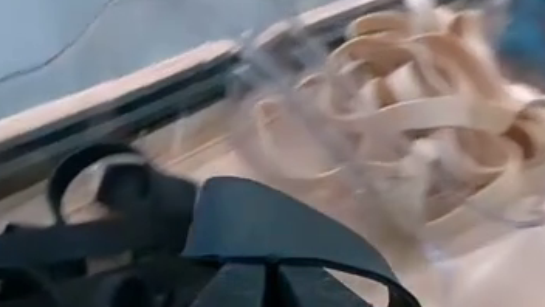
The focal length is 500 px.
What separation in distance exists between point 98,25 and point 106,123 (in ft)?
4.589

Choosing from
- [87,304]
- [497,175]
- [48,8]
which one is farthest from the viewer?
[48,8]

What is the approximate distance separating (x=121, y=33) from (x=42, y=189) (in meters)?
1.415

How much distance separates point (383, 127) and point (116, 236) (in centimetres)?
16.5

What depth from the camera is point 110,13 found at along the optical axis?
1586 mm

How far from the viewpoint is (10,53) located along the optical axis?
53.43 inches

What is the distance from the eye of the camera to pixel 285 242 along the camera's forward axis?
10.2 centimetres

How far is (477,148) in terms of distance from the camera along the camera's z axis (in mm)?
295

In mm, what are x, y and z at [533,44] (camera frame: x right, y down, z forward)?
(216, -91, 447)

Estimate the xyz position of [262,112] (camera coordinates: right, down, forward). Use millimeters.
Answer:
(-7, -25, 309)

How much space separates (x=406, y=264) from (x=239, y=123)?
131 mm

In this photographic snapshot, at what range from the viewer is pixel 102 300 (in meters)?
0.178

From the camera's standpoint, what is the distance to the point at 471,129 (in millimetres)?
297

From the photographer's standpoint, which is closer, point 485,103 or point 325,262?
point 325,262

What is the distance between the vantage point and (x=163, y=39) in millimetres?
1601

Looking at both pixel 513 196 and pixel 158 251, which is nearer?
pixel 158 251

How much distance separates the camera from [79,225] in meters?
0.202

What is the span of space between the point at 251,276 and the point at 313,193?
8.45 inches

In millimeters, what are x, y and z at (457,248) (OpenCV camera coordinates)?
(115, 60, 323)

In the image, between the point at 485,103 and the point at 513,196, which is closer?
the point at 513,196

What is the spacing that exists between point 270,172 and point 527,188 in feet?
0.468

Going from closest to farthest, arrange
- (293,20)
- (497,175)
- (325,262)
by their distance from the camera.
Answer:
(325,262)
(497,175)
(293,20)

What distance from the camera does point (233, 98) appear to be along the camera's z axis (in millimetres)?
318
